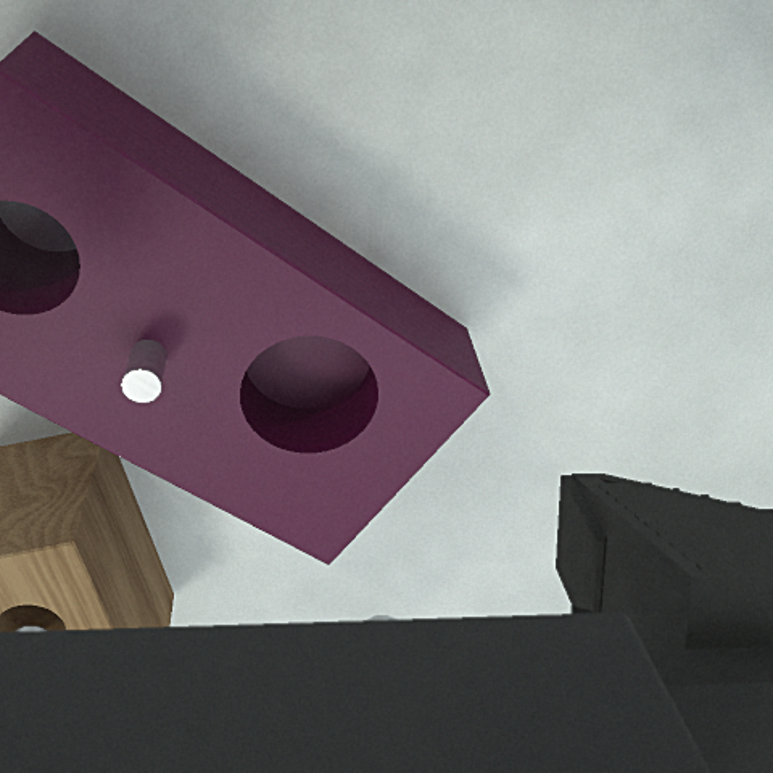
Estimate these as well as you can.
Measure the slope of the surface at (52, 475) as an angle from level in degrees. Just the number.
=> 90
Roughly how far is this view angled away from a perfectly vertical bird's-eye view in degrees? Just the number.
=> 32
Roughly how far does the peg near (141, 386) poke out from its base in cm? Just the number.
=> 1.3
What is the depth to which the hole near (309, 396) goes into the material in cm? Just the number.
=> 1.9
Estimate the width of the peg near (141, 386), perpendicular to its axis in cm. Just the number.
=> 0.8
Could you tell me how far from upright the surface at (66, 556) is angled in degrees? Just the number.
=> 89
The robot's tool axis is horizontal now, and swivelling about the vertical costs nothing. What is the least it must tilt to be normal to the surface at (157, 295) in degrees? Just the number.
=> 90
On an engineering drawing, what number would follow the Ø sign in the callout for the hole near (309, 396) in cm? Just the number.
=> 3.1
